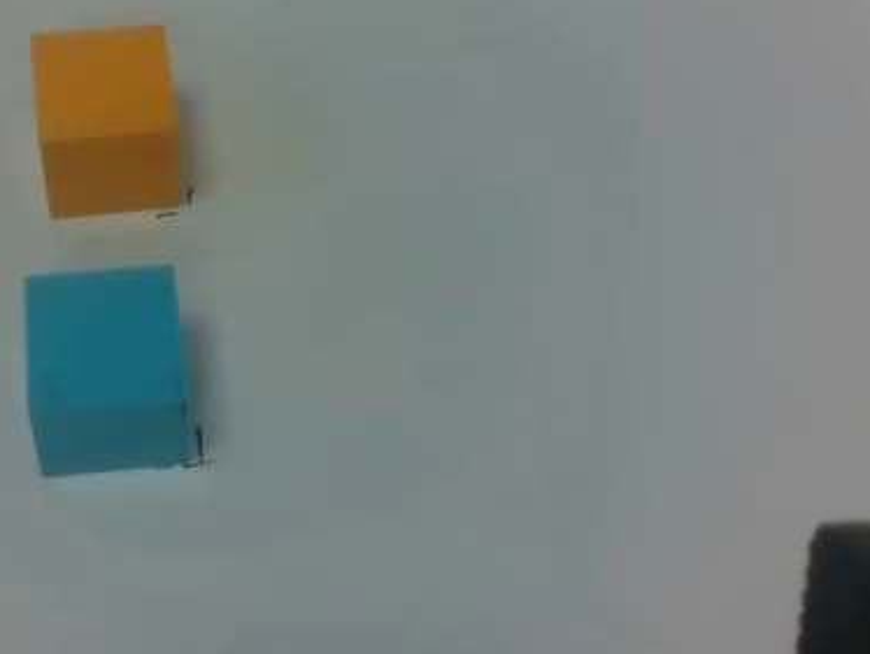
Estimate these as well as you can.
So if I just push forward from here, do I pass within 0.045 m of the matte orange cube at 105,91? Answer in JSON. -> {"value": false}
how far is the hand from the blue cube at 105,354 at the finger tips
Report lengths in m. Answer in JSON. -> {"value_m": 0.241}
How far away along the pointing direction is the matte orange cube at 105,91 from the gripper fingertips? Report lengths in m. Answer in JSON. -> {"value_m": 0.291}
